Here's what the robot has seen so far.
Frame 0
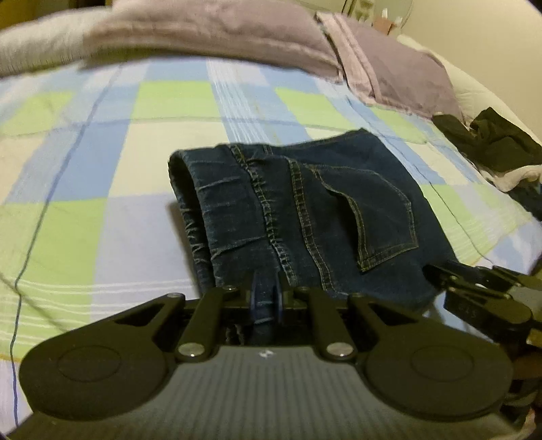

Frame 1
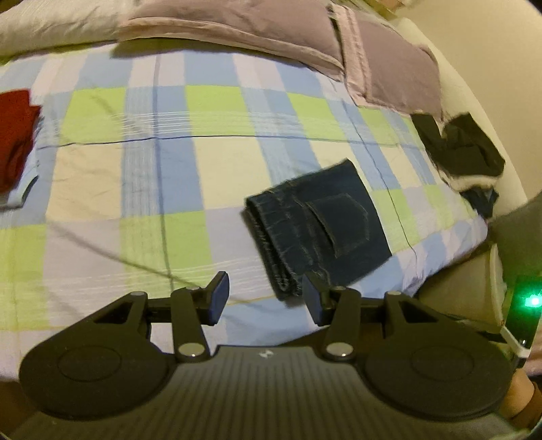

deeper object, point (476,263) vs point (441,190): point (476,263)
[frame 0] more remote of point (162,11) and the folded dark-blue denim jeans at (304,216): point (162,11)
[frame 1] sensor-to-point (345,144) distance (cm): 67.6
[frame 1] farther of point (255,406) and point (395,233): point (395,233)
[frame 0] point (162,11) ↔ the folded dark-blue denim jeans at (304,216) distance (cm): 63.2
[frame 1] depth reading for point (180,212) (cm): 41.8
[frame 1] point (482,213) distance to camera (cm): 87.4
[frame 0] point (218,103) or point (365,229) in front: point (365,229)
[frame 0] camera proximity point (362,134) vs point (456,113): point (362,134)
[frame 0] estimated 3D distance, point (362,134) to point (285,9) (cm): 61.0
